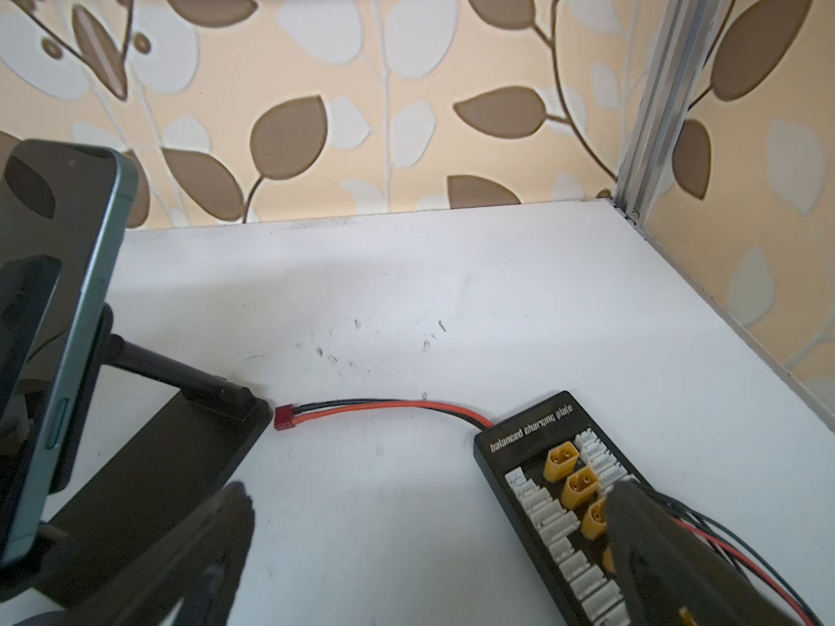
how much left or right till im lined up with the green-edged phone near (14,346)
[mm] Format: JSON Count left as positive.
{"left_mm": 153}
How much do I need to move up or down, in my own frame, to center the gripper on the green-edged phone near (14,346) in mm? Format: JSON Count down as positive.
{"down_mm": -14}
